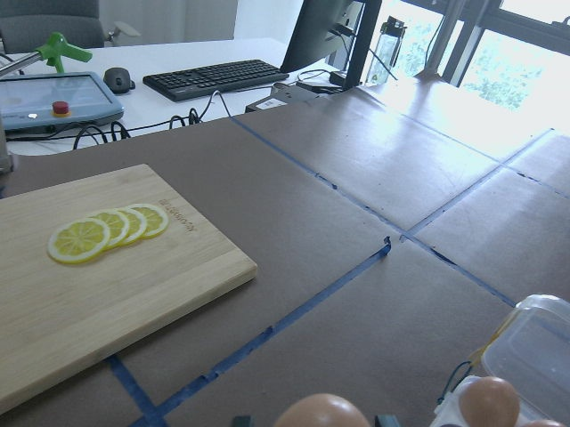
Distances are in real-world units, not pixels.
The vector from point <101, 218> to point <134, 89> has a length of 62.5 centimeters.
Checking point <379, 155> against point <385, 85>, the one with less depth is point <379, 155>.
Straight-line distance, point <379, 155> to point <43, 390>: 58.9 centimeters.
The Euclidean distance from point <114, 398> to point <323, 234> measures 29.8 centimeters.
